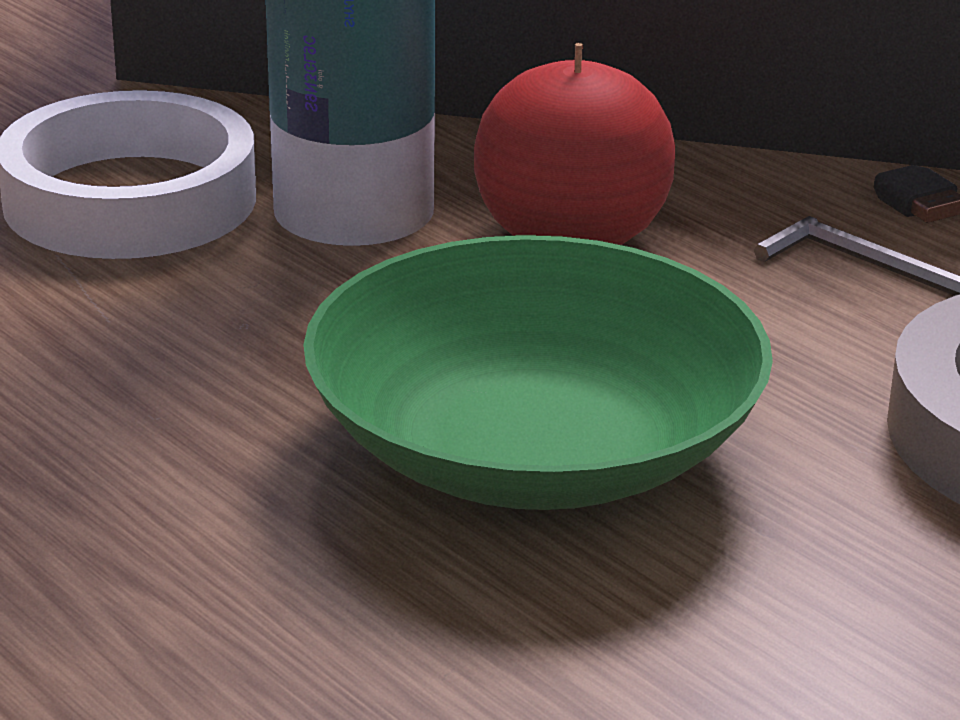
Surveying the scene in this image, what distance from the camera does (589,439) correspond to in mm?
681

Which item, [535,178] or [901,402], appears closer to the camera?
[901,402]

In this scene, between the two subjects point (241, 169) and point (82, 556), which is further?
point (241, 169)

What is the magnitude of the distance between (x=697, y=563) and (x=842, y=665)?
5.8 cm

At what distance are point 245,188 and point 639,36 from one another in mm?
170

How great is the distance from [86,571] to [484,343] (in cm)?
16.1

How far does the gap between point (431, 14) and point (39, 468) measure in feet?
0.73

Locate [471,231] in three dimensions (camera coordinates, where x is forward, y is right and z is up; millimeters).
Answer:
(810, -3, 47)

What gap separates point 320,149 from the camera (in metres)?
0.78

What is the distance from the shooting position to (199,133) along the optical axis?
0.85 meters

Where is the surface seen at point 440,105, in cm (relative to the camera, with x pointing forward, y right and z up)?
(89.7, -1.6, 10.4)

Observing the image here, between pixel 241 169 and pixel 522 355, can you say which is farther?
pixel 241 169

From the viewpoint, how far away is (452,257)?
72.1 centimetres

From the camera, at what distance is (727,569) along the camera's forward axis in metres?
0.63

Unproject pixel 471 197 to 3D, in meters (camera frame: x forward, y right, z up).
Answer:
(0.834, -0.003, 0.062)

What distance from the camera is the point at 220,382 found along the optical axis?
2.345 feet

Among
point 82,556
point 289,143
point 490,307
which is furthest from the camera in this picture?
point 289,143

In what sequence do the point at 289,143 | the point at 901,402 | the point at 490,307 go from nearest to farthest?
the point at 901,402 < the point at 490,307 < the point at 289,143

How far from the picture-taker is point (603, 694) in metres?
0.58

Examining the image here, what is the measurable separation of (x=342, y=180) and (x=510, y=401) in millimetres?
130

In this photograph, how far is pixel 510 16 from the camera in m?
0.87

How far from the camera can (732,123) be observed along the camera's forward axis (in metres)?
0.87

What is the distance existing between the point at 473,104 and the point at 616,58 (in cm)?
6.3
